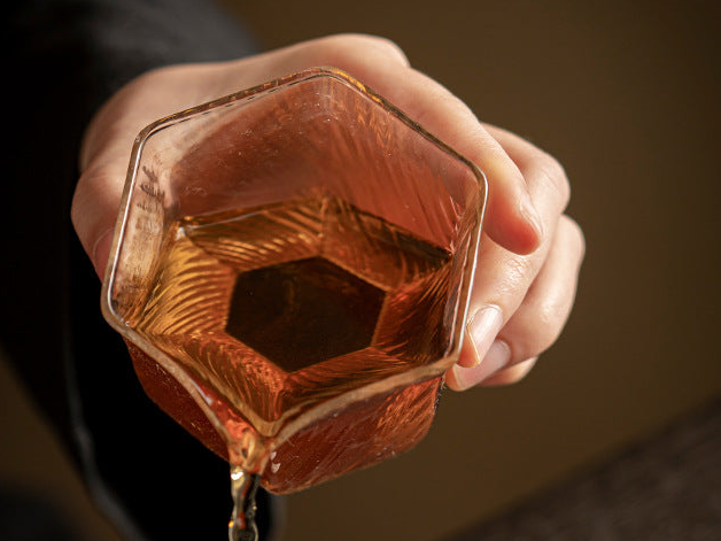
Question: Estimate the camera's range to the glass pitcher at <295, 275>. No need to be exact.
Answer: about 49 cm

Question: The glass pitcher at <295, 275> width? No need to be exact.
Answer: about 9 cm

